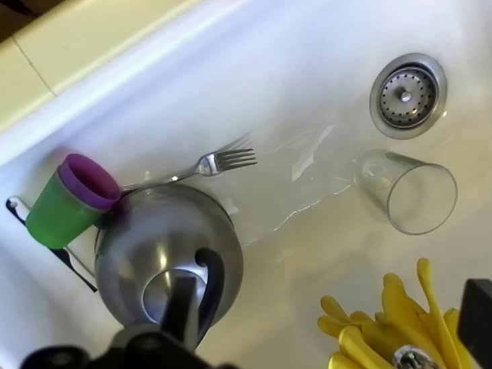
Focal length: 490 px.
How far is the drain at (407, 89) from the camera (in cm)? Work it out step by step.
Actual span ≈ 11.0 cm
Edges: (407, 54), (407, 138)
Span in pixels = 138 - 54 = 84 px
Depth = focal length * actual span / span in pixels = 490 * 11.0 / 84 = 64.2 cm
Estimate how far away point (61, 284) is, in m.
0.673
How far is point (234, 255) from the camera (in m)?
0.627
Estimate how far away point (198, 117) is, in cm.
61.8
